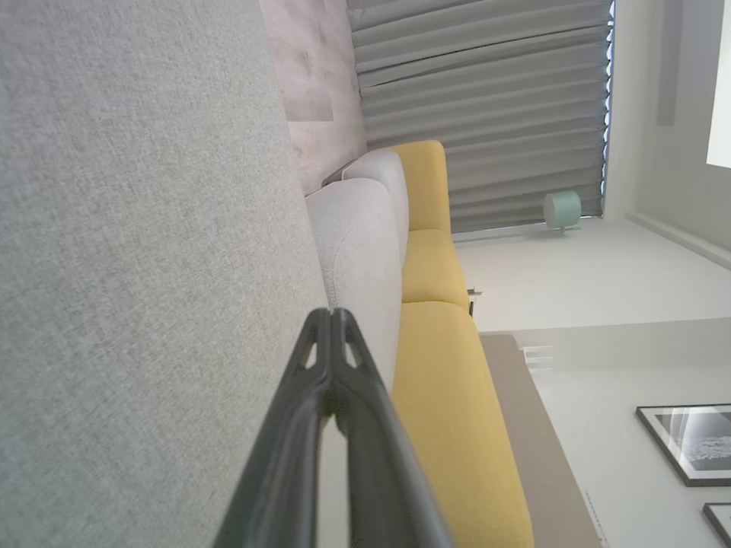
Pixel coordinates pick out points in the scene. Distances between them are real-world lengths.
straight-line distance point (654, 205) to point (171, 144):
3.965 metres
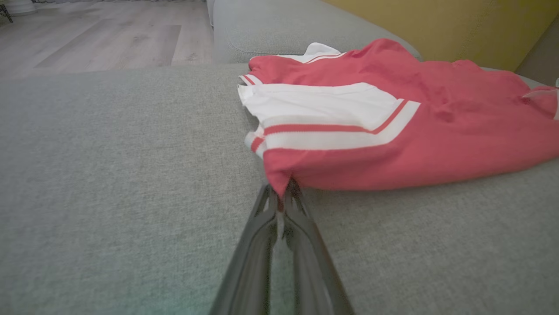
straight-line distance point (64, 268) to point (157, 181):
0.056 metres
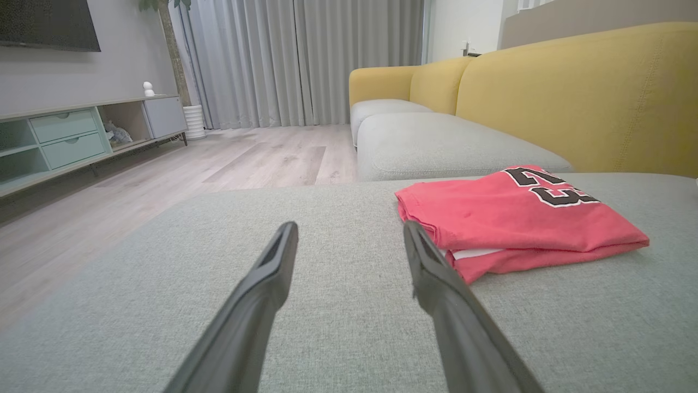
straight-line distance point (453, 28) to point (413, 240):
2.878 metres
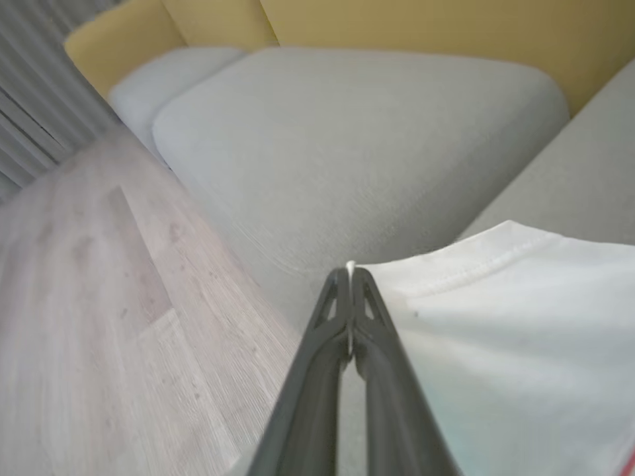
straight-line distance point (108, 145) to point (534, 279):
2.933 metres
